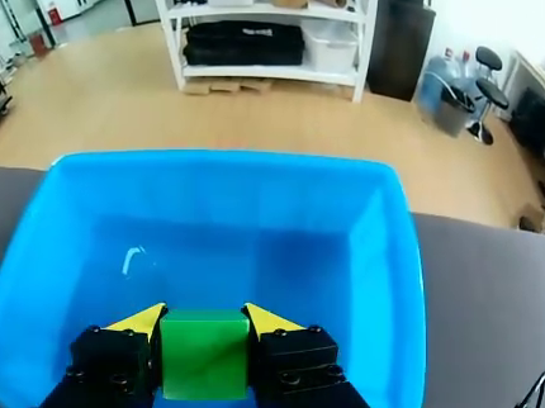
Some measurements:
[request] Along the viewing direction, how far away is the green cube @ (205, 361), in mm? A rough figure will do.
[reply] 83
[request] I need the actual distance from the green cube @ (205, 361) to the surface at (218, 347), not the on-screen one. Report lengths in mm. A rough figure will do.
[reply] 7
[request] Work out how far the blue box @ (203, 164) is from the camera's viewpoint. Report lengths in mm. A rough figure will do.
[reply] 142
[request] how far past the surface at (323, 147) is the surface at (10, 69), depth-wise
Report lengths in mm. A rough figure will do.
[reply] 816
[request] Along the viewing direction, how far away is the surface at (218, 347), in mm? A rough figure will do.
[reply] 85
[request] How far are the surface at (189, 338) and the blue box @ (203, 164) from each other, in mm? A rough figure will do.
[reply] 92
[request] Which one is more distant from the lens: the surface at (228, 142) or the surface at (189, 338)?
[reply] surface at (228, 142)
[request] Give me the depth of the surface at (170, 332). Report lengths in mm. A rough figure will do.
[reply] 82
